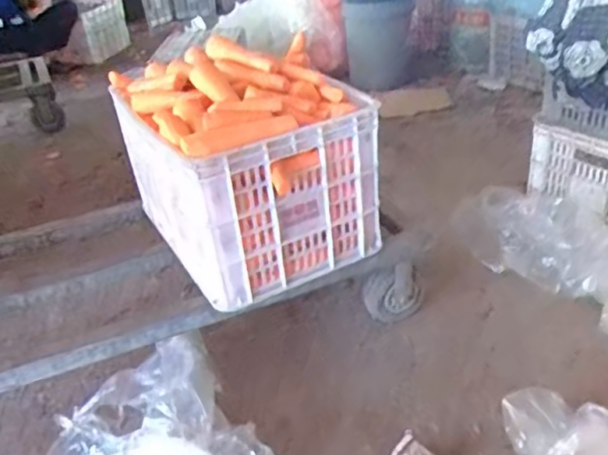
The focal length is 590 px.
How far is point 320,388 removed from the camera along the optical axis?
1125 mm

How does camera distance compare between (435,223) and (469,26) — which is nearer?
(435,223)

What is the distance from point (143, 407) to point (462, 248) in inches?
30.38

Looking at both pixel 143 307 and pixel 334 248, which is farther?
pixel 143 307

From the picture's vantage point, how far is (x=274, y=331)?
125.7 centimetres

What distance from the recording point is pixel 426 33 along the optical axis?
2.667m

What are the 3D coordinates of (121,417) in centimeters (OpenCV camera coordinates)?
(-32.1, 33.7, 104.9)

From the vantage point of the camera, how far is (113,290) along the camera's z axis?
138.7 cm

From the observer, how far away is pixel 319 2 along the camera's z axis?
7.942ft

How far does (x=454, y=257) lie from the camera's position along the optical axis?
1.347 metres

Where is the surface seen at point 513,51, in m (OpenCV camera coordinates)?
(0.818, -0.687, 2.321)

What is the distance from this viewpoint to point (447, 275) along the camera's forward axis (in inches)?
51.49

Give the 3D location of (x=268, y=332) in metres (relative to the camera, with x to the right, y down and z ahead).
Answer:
(-0.075, 0.221, 1.253)

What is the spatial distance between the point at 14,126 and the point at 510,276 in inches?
85.66

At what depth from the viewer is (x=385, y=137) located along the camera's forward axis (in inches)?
81.10

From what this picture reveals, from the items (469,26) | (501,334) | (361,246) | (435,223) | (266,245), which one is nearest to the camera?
(266,245)

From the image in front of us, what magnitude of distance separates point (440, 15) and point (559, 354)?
1890mm

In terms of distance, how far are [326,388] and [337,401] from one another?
4.0cm

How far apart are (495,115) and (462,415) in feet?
4.324

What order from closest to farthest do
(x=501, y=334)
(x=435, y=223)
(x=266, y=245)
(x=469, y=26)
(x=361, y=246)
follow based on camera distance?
(x=266, y=245), (x=361, y=246), (x=501, y=334), (x=435, y=223), (x=469, y=26)

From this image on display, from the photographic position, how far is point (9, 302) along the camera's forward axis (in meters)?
1.110

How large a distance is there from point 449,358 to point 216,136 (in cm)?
60.6

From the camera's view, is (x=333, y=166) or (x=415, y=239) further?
(x=415, y=239)
